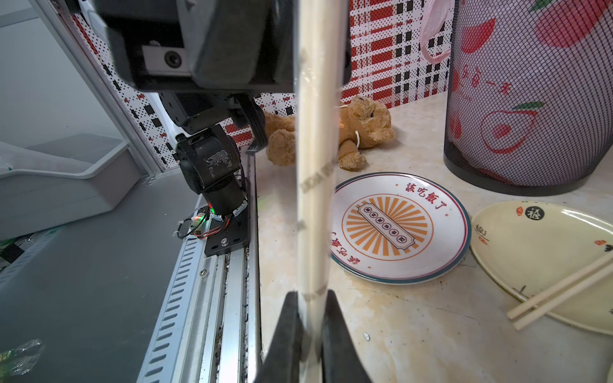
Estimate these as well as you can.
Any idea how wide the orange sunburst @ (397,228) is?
Approx. 0.12 m.
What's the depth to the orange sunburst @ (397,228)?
Approx. 0.31 m.
